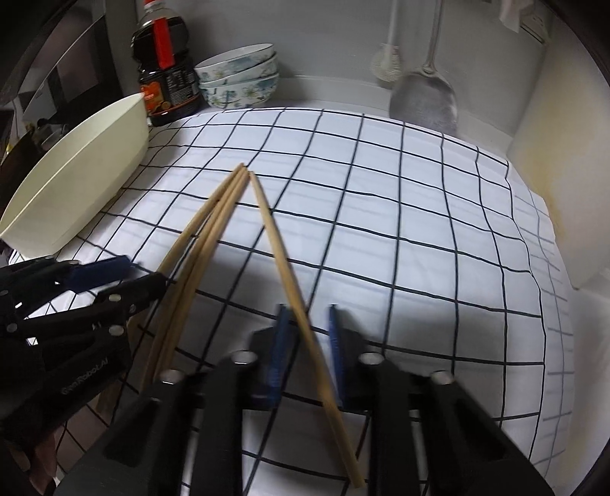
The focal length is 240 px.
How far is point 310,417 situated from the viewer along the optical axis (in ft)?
0.321

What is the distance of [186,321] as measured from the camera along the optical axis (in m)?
0.124

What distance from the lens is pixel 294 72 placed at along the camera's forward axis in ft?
0.956

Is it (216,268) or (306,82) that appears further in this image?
(306,82)

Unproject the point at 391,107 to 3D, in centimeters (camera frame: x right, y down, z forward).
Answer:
(10.5, -19.0, 23.3)

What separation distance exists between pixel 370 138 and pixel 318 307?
0.187m

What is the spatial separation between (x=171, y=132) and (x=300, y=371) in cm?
32.7

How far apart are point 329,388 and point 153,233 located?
0.171 m

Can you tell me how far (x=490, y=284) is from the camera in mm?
133

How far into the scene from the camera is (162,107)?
0.870 feet

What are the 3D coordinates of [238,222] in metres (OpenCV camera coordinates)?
(-0.050, -0.028, 0.166)

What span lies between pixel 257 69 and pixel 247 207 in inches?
8.04

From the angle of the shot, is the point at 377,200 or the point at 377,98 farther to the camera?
the point at 377,98

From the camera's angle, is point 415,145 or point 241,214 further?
point 415,145

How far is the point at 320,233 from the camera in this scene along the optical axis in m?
0.160

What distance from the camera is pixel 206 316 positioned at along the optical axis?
4.98 inches

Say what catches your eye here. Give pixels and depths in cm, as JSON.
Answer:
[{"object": "single chopstick", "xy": [282, 263], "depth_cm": 14.5}]

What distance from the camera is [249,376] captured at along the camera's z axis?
0.072 meters
